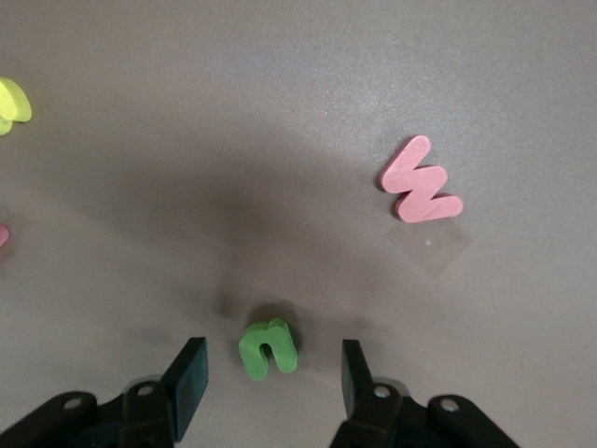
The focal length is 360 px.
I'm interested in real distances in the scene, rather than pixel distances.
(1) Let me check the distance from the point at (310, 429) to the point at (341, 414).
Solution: 0.018 m.
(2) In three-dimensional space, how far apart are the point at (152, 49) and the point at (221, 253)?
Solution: 0.089 m.
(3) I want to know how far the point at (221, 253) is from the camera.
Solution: 0.162 m.
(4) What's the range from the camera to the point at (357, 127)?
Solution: 0.149 m.
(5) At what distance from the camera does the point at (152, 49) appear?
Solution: 0.145 m.
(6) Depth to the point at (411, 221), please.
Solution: 0.149 m.
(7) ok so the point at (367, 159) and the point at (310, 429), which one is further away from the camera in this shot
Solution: The point at (310, 429).
